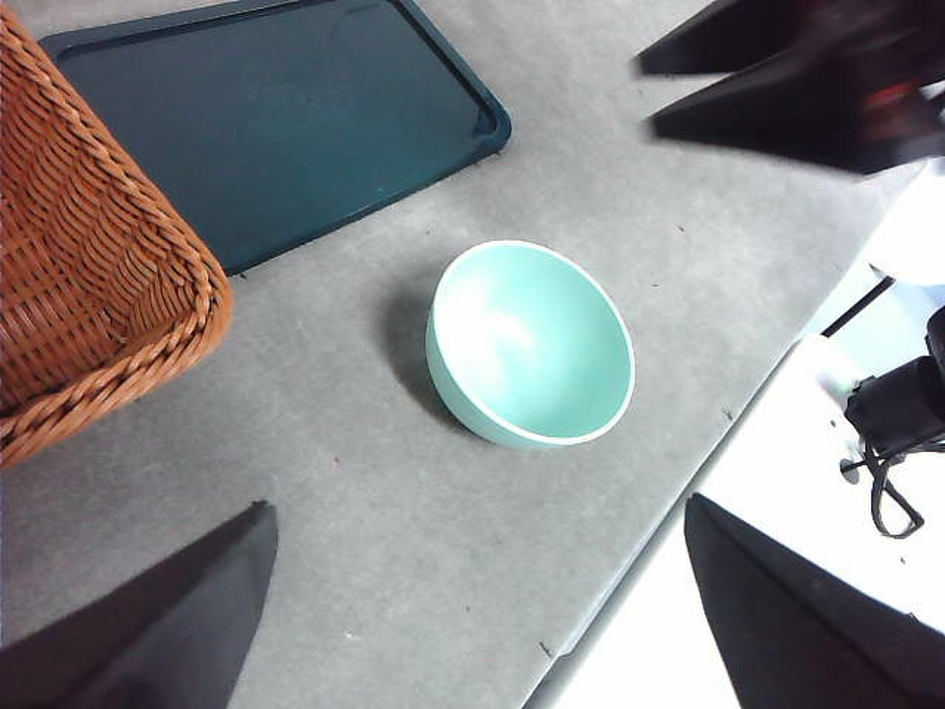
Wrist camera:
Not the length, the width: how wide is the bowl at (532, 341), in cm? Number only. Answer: 12.0
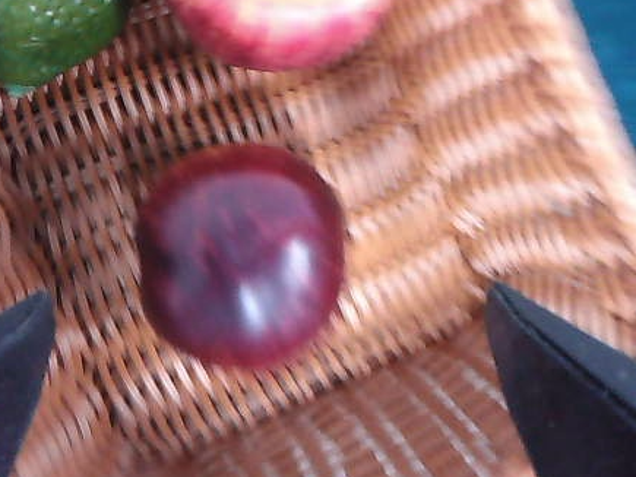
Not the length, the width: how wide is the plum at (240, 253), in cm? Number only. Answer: 5.3
